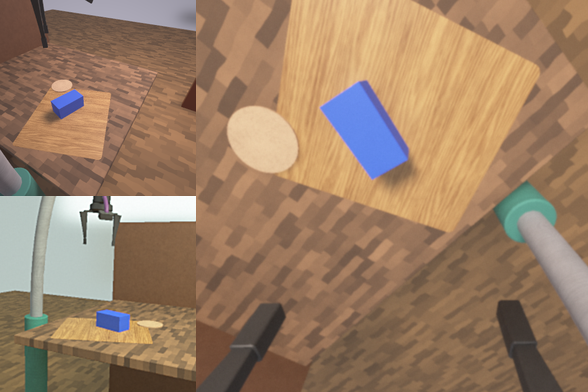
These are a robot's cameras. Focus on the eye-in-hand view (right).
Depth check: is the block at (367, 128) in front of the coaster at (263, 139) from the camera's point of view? yes
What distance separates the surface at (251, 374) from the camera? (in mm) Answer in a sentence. The surface at (251, 374) lies at roughly 588 mm from the camera.
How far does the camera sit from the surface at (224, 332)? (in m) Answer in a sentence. Measured from the camera, the surface at (224, 332) is 0.615 m away.
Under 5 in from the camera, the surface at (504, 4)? no
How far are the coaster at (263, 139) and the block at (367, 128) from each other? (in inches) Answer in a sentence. The coaster at (263, 139) and the block at (367, 128) are 6.8 in apart.
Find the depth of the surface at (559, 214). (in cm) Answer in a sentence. Along the camera's viewing axis, the surface at (559, 214) is 120.9 cm out.
